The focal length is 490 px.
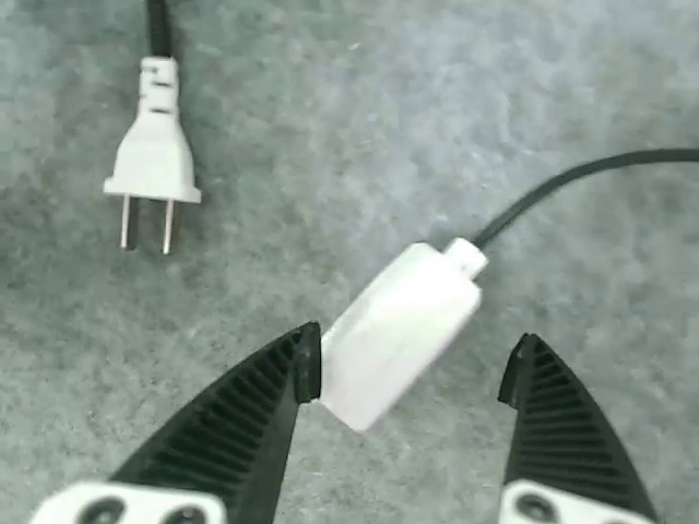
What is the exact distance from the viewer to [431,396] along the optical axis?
16.6cm

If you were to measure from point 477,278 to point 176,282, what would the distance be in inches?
3.81

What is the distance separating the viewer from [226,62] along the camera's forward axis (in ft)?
0.497

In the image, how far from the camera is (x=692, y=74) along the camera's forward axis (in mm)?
153

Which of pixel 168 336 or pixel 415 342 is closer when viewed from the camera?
pixel 415 342

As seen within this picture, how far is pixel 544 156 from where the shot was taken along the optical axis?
0.156 meters

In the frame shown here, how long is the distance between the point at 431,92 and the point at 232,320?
96 millimetres

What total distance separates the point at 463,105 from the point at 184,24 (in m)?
0.088

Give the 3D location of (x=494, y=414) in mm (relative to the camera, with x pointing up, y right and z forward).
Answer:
(-53, 50, 167)

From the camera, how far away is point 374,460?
16.9 cm

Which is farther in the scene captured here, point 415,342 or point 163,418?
point 163,418

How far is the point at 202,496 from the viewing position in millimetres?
73

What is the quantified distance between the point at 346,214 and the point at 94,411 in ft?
0.350

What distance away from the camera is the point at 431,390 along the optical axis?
0.166 metres

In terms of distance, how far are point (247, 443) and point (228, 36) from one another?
119mm

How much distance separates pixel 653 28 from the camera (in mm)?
152

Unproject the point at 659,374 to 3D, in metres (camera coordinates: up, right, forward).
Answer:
(-0.038, 0.102, 0.161)

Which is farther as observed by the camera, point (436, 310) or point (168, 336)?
point (168, 336)

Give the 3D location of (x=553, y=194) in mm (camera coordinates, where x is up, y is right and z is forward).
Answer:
(20, 66, 157)

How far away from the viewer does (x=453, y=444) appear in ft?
0.554

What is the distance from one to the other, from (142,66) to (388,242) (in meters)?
0.092
